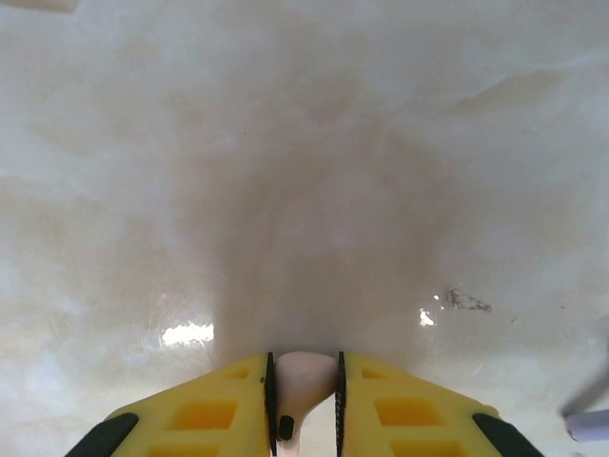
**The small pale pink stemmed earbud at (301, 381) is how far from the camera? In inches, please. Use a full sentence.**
Looking through the camera, the small pale pink stemmed earbud at (301, 381) is about 3.4 in away.

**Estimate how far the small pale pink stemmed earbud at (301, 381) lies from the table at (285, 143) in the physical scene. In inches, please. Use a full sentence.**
The table at (285, 143) and the small pale pink stemmed earbud at (301, 381) sit about 2.1 in from each other.

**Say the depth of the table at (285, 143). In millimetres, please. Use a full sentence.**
In camera coordinates, the table at (285, 143) has a depth of 80 mm.

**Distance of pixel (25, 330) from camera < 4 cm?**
nope

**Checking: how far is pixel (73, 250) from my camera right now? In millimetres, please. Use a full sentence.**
Pixel (73, 250) lies at roughly 89 mm from the camera.

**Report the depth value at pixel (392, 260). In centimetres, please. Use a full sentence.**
Pixel (392, 260) lies at roughly 8.7 cm from the camera.

